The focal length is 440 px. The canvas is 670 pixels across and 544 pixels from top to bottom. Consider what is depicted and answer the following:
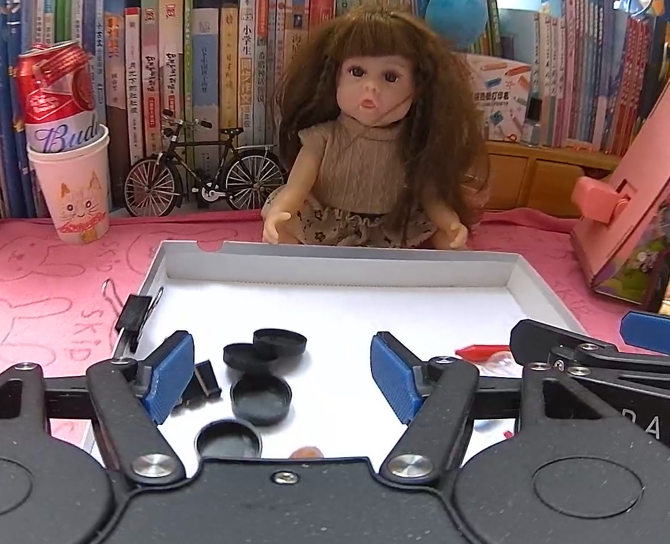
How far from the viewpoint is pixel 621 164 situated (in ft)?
1.323

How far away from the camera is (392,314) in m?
0.329

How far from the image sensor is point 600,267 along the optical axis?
14.53 inches

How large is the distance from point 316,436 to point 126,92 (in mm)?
368

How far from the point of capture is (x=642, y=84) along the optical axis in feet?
1.680

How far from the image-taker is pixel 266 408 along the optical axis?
231mm

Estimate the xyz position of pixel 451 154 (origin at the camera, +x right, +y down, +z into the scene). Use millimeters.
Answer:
(103, -100, 361)

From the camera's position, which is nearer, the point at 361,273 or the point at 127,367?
the point at 127,367

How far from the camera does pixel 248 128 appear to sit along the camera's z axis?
43.3 cm

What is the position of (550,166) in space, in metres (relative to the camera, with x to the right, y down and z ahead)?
(0.280, -0.128, 0.500)

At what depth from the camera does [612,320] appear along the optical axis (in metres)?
0.355

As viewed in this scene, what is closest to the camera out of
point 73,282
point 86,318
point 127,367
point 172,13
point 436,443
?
point 436,443

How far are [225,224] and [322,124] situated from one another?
13.8 cm

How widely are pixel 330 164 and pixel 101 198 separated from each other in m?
0.212

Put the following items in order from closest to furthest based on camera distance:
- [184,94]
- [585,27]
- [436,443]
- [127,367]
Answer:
[436,443] → [127,367] → [184,94] → [585,27]

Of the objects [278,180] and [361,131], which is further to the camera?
[278,180]

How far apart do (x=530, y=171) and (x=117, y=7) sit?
0.507 m

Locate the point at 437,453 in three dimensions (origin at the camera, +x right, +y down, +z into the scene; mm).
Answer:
(17, 30, 66)

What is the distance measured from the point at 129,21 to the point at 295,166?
221 mm

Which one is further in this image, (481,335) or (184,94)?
(184,94)

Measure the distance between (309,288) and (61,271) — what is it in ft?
0.696

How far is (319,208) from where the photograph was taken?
40.1cm

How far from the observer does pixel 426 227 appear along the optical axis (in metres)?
0.389
